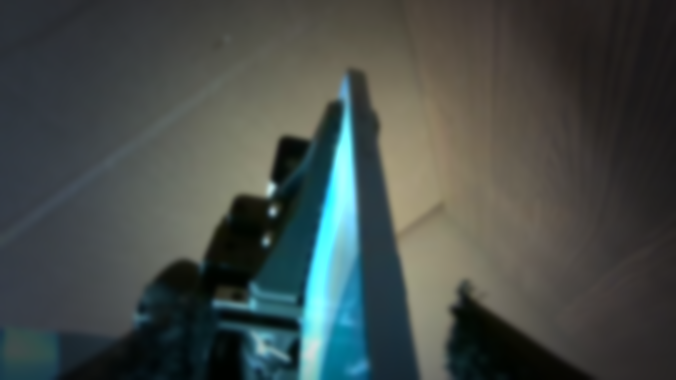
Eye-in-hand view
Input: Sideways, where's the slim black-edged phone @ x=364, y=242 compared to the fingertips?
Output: right by 0.6 cm
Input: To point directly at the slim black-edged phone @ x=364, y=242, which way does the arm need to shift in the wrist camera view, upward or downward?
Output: up
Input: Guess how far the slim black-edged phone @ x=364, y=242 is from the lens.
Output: 7.2 cm
